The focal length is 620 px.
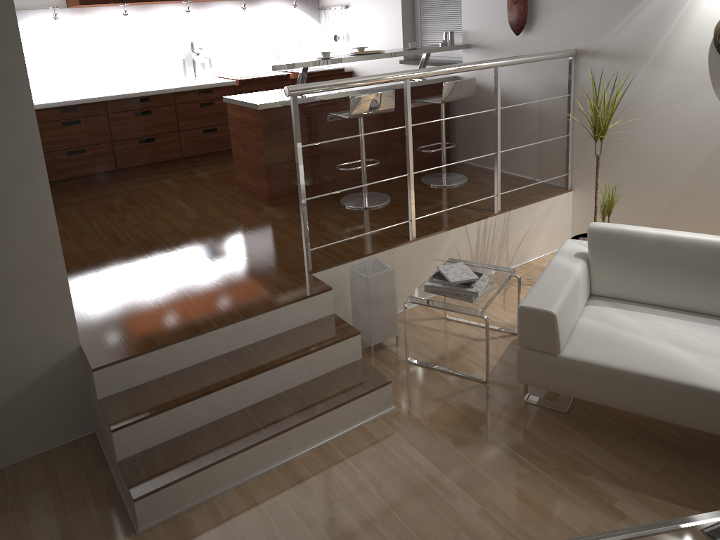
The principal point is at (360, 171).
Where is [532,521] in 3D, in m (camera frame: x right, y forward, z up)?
(0.64, 2.28, -1.29)

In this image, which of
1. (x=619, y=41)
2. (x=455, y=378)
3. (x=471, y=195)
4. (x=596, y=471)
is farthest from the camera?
(x=471, y=195)

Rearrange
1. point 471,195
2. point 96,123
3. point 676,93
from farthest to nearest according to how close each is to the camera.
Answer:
point 96,123 > point 471,195 > point 676,93

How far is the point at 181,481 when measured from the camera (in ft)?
7.86

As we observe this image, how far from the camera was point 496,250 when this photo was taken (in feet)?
14.2

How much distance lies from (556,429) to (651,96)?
2.30 m

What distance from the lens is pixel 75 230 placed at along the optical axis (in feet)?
14.5

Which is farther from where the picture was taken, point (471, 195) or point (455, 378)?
point (471, 195)

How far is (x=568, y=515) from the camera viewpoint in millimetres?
2292

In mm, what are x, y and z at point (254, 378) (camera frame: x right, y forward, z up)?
(-480, 2793, -940)

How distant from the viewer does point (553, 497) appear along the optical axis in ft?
7.81

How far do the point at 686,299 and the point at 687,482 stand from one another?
0.83 metres

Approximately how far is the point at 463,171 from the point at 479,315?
2426mm

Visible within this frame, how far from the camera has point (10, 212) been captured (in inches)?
101

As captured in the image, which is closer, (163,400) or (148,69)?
(163,400)

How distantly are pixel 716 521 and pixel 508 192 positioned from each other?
2.57 meters

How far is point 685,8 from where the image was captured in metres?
3.72

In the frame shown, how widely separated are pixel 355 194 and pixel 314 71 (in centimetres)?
230

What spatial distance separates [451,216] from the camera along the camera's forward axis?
4.24m

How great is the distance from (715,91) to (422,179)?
222 centimetres

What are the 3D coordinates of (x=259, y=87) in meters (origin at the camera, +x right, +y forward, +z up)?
(-1.03, 6.31, 0.86)

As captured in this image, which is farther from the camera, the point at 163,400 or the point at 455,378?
the point at 455,378

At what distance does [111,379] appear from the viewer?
268cm
